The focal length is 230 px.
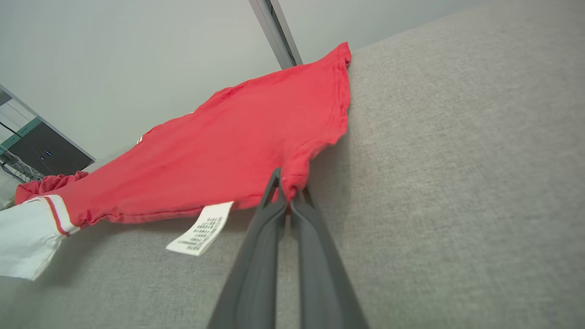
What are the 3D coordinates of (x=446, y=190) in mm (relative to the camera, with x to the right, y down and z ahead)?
(91, 17, 127)

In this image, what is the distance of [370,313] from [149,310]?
0.152 m

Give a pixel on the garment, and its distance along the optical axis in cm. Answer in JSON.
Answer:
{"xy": [228, 151], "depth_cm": 22.2}

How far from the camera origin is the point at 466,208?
0.386 ft

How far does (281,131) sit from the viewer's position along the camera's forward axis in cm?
20.5

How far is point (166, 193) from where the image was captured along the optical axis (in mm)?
204

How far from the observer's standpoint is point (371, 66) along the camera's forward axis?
260 millimetres

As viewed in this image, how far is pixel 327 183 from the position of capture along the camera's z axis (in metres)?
0.164

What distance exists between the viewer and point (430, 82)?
195 millimetres

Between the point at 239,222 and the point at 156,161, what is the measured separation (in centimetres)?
15.1

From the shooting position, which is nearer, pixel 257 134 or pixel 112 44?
pixel 257 134

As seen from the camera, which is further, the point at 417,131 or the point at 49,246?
the point at 49,246

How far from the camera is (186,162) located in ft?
0.778

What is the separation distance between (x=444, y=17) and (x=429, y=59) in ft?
0.416

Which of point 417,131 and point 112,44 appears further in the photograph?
point 112,44

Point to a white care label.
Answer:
(201, 228)

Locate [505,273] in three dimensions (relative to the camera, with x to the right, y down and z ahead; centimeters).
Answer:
(9.7, 5.0, 9.5)

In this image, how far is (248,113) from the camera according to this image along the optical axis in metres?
0.257

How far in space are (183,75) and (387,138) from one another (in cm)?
68.9
